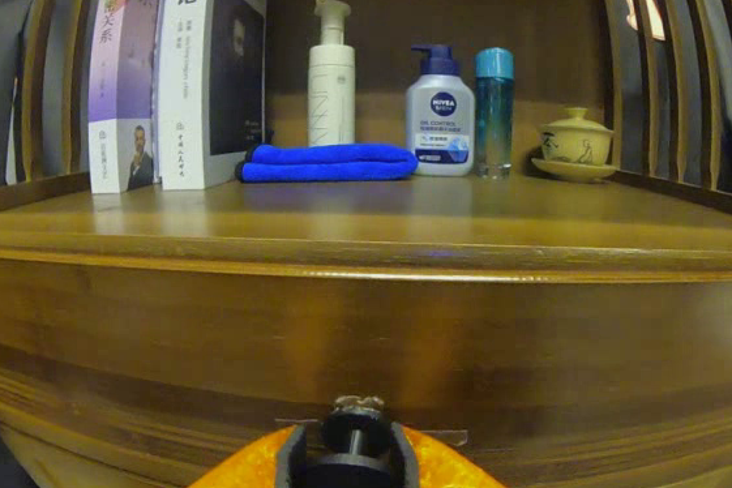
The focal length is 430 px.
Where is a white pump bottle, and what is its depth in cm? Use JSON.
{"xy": [328, 58], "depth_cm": 34.8}
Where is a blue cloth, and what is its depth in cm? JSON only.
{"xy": [333, 152], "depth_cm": 32.1}
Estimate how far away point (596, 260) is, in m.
0.134
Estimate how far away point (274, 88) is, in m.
0.453
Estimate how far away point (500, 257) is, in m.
0.136
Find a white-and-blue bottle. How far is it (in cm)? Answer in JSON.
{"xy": [437, 97], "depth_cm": 34.1}
